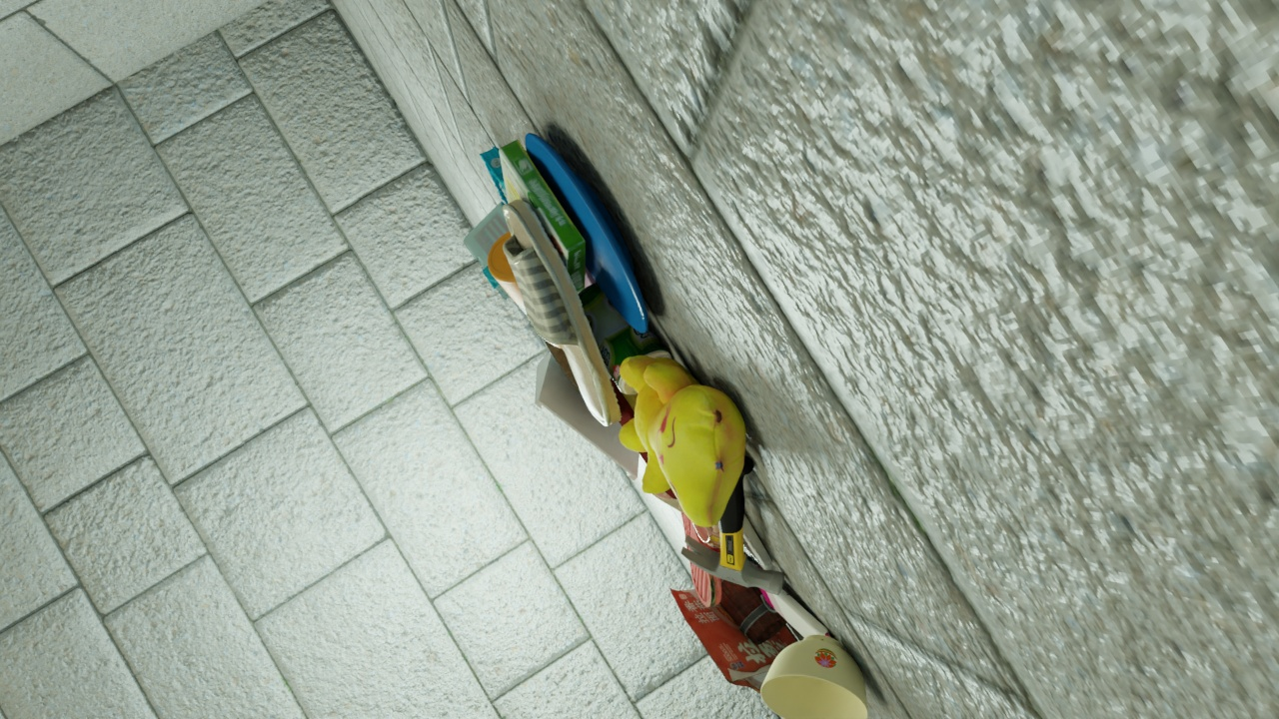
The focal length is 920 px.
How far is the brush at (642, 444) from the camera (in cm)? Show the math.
Edges: (661, 379), (657, 496)
True span across the line of sight ≈ 13.4 cm
Span in pixels = √((661 − 657)² + (496 − 379)²) = 117 px
Distance = focal length × true span / span in pixels = 920 × 13.4 / 117 = 105.4 cm
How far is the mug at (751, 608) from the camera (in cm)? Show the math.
Edges: (723, 582), (773, 638)
True span across the line of sight ≈ 10.8 cm
Span in pixels = √((773 − 723)² + (638 − 582)²) = 75 px
Distance = focal length × true span / span in pixels = 920 × 10.8 / 75 = 132.5 cm
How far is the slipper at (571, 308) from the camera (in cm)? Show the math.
Edges: (506, 204), (610, 425)
True span across the line of sight ≈ 26.1 cm
Span in pixels = √((610 − 506)² + (425 − 204)²) = 244 px
Distance = focal length × true span / span in pixels = 920 × 26.1 / 244 = 98.4 cm
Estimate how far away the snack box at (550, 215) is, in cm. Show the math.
Edges: (499, 147), (585, 280)
True span across the line of sight ≈ 17.1 cm
Span in pixels = √((585 − 499)² + (280 − 147)²) = 158 px
Distance = focal length × true span / span in pixels = 920 × 17.1 / 158 = 99.6 cm
